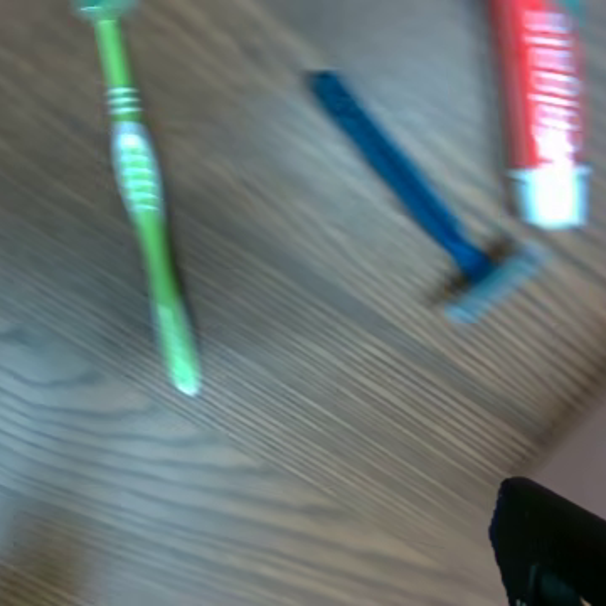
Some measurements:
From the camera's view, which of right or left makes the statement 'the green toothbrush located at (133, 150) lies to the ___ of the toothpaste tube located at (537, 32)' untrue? Right
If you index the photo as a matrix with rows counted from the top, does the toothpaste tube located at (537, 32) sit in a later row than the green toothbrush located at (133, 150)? No
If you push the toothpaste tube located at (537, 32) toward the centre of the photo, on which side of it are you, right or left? Right
